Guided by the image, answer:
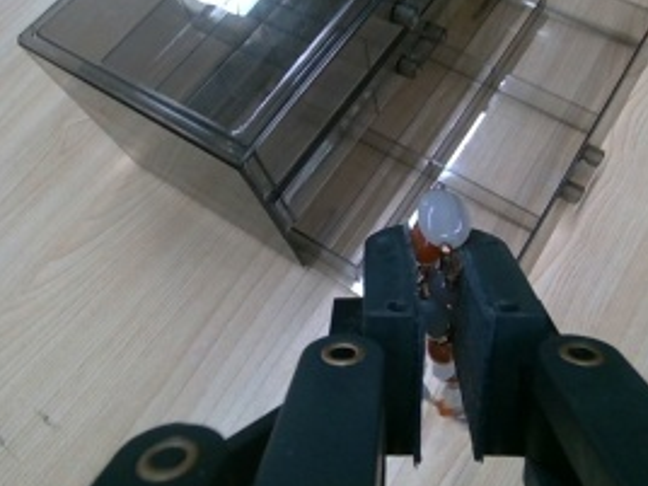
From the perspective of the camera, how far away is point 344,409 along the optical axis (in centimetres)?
6.3

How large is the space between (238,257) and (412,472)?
0.469 feet

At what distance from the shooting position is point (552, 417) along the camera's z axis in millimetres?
64

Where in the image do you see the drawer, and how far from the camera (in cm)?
(494, 134), 29.6 cm

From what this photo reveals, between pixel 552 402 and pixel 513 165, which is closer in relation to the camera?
pixel 552 402

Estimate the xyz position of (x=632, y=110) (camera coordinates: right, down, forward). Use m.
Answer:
(0.179, -0.077, 0.287)

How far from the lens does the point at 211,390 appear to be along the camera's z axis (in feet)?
0.883

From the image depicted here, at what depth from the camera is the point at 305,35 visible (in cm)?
21.7

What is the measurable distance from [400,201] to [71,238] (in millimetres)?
192

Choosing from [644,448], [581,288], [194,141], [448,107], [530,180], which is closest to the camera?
[644,448]

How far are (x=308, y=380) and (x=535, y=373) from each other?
0.103 feet

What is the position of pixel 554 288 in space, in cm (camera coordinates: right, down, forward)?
(11.7, 2.3, 25.6)

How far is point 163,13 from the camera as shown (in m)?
0.289

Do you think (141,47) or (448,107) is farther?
(448,107)

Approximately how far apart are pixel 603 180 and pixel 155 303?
0.253m

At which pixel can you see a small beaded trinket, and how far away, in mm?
(438,269), 103 mm

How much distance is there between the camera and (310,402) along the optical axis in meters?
0.065

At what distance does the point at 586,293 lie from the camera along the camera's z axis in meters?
0.252

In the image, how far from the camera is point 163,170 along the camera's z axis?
0.967ft
